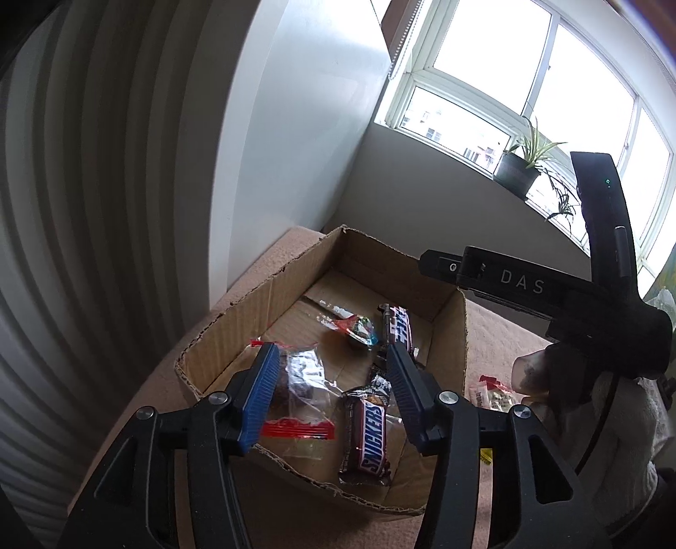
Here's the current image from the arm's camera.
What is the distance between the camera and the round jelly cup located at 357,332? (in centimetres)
23.8 cm

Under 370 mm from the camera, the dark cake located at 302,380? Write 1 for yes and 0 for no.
1

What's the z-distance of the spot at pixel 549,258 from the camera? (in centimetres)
69.3 cm

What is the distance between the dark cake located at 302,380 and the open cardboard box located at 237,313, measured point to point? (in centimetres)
6.3 cm

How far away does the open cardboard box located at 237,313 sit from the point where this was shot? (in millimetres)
168 mm

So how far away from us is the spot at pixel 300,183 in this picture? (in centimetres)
37.1 cm

